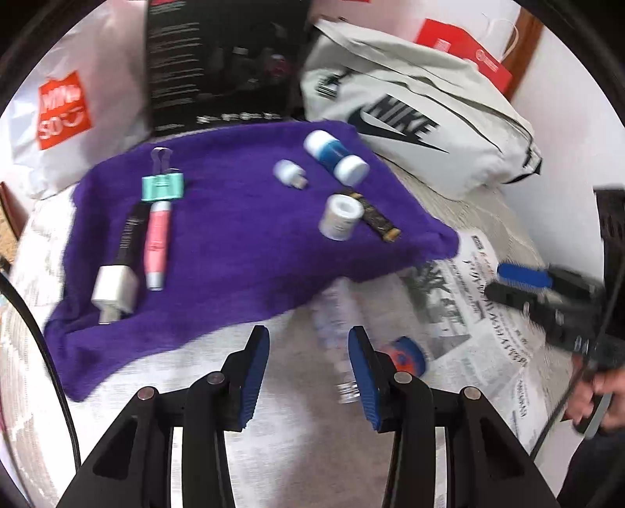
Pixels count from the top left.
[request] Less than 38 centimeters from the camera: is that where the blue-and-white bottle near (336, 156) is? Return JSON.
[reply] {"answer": true}
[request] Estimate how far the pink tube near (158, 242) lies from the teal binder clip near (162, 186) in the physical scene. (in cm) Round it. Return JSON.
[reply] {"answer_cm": 7}
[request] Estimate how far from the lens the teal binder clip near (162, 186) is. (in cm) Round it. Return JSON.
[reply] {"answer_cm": 19}
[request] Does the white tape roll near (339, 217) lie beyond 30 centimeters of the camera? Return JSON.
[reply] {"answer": false}
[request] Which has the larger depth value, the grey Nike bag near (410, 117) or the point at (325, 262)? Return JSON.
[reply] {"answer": "grey Nike bag near (410, 117)"}
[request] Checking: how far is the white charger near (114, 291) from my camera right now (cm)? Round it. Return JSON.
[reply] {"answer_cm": 12}
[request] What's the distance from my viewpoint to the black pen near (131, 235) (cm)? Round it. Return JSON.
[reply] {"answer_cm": 16}
